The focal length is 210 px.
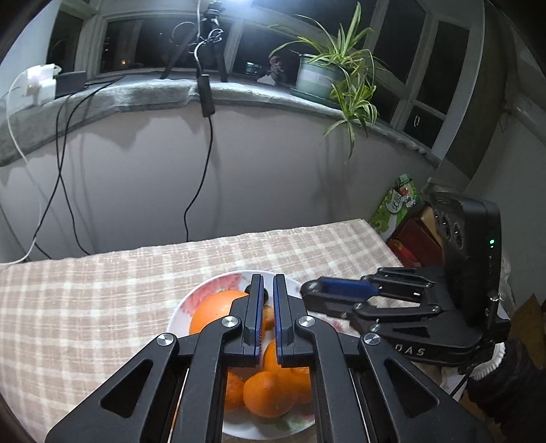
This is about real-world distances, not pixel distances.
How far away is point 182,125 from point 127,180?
0.462ft

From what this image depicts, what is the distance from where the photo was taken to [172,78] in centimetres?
28.1

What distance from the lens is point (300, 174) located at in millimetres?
490

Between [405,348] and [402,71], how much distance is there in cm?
206.7

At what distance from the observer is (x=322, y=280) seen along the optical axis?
0.179m

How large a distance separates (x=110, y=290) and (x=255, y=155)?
1.127 feet

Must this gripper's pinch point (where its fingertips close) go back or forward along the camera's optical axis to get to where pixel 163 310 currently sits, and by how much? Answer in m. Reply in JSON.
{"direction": "forward", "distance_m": 0.068}

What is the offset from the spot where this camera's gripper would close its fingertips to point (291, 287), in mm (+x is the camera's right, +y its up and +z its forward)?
(26, -35, 102)

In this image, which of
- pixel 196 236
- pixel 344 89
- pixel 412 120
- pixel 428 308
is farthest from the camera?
pixel 412 120

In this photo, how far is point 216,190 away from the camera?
1.377 ft

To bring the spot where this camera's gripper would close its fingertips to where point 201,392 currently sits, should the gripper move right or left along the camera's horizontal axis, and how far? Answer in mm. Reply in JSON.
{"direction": "left", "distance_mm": 19}

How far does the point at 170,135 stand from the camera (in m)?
0.297

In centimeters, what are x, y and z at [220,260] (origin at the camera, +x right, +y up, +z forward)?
(-6.4, -4.5, 27.3)

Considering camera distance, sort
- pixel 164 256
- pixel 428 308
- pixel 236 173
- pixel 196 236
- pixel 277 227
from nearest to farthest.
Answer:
1. pixel 428 308
2. pixel 164 256
3. pixel 236 173
4. pixel 196 236
5. pixel 277 227

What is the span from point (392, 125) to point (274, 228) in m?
1.793

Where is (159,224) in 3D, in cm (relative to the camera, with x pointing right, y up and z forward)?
(-23.3, 0.5, 40.5)

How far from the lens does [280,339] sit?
0.078m

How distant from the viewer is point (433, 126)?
1260 mm

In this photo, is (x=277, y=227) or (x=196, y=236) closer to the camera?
(x=196, y=236)

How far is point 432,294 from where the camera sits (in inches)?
4.73

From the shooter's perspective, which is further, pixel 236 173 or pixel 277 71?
pixel 277 71

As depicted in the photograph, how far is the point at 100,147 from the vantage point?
9.58 inches

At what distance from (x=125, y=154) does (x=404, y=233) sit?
902mm

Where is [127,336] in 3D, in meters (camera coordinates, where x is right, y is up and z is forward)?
(-0.149, -0.115, 0.161)

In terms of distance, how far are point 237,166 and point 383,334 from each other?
37.7 centimetres

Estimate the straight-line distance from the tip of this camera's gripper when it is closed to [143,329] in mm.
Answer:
158

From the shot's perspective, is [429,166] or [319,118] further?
[429,166]
